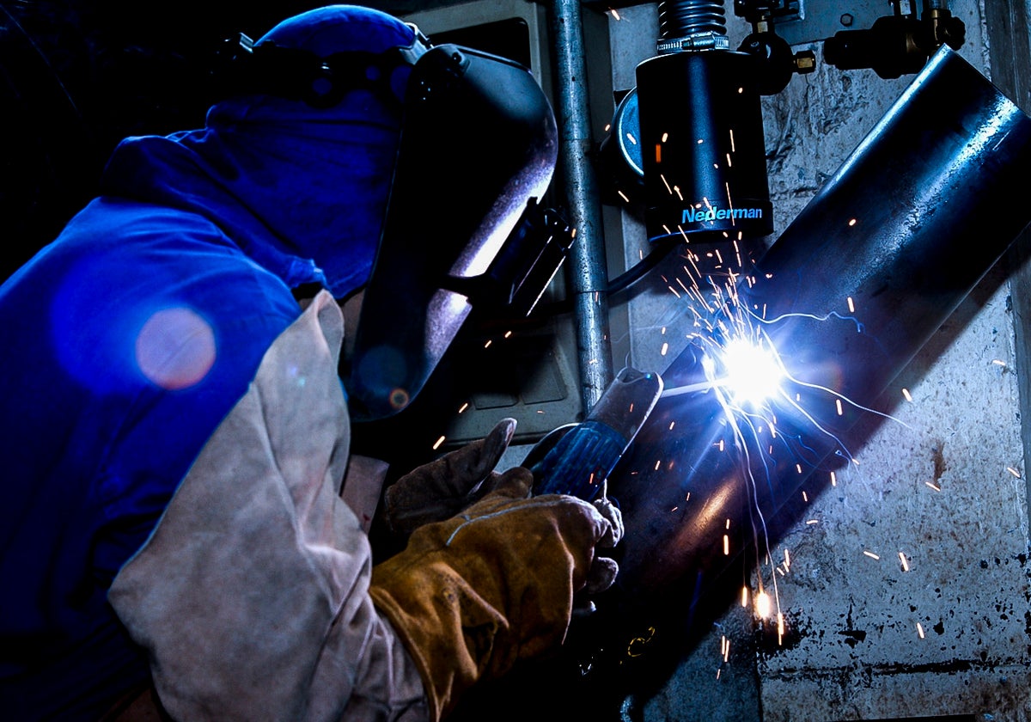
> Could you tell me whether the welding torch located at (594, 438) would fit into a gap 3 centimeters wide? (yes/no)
No.
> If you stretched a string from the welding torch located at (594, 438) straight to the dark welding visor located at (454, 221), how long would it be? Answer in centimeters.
23.3 centimeters.
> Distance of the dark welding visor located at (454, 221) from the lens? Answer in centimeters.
101.3 centimeters.
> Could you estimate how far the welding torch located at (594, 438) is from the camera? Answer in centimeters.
110.1 centimeters.
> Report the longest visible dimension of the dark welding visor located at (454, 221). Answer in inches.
11.9 inches.
